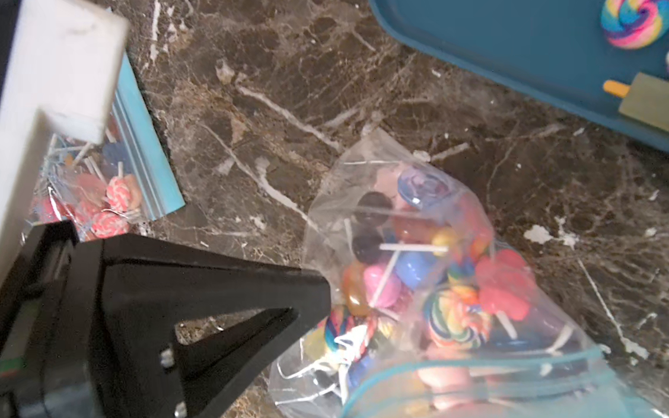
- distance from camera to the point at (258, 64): 24.4 cm
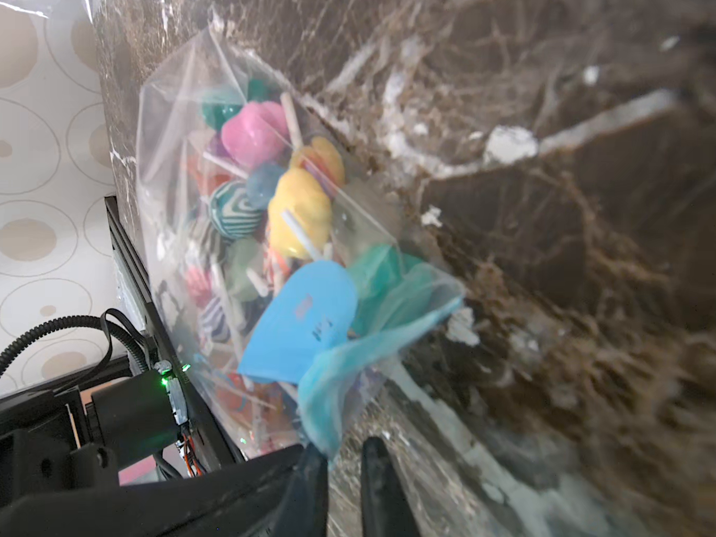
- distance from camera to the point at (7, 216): 40.4 cm
